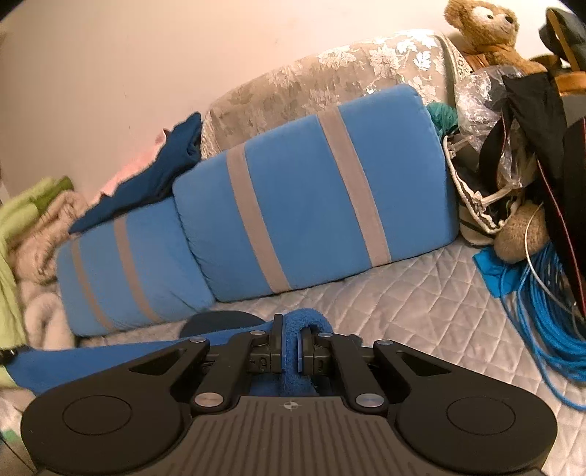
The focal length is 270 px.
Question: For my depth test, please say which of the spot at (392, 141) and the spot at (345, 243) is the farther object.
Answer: the spot at (345, 243)

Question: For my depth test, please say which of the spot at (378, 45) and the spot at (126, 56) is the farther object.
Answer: the spot at (126, 56)

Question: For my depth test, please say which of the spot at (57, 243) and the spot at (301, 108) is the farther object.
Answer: the spot at (57, 243)

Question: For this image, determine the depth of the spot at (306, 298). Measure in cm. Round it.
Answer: 52 cm

